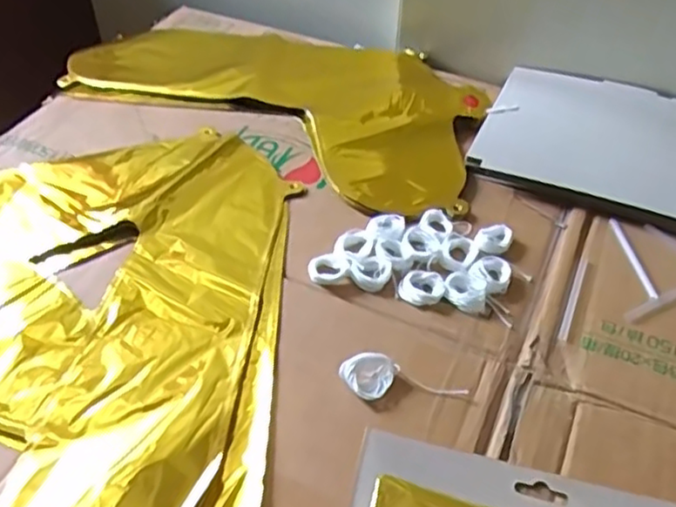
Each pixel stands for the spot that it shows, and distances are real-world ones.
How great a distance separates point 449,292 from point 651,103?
1.038 ft

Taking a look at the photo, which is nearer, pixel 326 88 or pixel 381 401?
pixel 381 401

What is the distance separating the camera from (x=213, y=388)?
405mm

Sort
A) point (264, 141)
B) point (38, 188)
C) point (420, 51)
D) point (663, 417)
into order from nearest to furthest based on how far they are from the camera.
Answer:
point (663, 417) → point (38, 188) → point (264, 141) → point (420, 51)

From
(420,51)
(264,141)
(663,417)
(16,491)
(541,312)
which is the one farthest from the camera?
(420,51)

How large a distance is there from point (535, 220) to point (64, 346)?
35.5 centimetres

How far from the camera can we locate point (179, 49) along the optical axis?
70.4 centimetres

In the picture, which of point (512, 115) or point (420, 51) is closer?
point (512, 115)

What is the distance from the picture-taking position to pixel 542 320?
45.8 cm

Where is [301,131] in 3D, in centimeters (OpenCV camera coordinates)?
(-3.3, -11.1, 61.4)

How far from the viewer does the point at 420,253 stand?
0.49 m

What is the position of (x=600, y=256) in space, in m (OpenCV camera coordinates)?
(0.195, 0.002, 0.503)

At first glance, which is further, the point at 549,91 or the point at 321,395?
the point at 549,91

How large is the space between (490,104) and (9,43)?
972 millimetres

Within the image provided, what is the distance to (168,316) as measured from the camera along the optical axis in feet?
1.47

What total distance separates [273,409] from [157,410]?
6.7 cm

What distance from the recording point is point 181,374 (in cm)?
41.2

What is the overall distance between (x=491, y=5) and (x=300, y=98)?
24.3cm

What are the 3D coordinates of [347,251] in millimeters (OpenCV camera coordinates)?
(7, -2, 490)

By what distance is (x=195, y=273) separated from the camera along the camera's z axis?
1.552 feet

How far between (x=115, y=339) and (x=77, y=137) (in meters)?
0.24

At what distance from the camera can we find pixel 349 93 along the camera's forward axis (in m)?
0.64

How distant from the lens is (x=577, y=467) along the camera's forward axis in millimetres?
379
